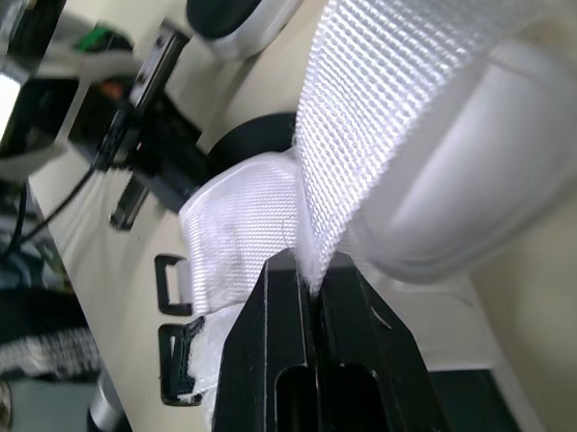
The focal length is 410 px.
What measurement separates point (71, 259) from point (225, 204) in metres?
0.25

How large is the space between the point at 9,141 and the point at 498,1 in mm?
179

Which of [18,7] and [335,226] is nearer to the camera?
[335,226]

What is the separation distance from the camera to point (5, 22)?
0.17 meters

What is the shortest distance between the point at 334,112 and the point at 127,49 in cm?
20.5

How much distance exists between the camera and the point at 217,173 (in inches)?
8.37

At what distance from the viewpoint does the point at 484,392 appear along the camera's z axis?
12.2cm

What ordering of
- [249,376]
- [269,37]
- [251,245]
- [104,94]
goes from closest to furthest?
[249,376] < [251,245] < [104,94] < [269,37]

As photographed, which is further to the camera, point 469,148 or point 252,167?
point 252,167

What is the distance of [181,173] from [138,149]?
30 millimetres

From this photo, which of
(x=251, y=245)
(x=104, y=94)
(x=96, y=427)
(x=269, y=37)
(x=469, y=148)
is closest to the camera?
(x=469, y=148)

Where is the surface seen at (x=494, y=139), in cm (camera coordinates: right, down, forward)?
(5.6, -2.1, 11.2)

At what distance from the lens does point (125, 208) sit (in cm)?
24.3

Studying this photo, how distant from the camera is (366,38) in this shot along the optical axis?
0.236ft

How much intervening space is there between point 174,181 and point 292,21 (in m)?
0.12

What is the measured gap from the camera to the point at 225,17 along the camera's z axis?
252 millimetres

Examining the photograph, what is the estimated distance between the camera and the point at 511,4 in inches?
2.78

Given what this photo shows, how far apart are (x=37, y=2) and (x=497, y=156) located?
0.614ft

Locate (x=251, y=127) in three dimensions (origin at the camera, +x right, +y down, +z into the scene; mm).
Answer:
(-21, -49, 226)

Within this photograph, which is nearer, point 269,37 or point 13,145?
point 13,145

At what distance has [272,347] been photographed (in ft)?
0.21

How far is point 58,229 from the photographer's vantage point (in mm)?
372

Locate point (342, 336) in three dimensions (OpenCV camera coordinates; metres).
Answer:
(0.008, 0.019, 0.065)
